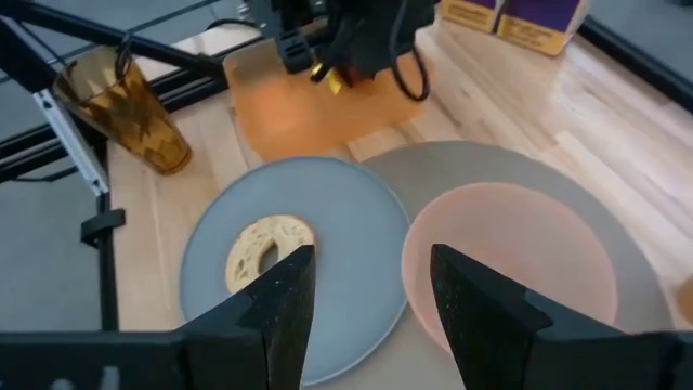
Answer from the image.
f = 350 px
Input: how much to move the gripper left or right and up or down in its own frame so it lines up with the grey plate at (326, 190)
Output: Left: 3.4 cm, down: 8.9 cm.
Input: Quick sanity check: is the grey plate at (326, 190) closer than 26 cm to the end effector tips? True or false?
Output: False.
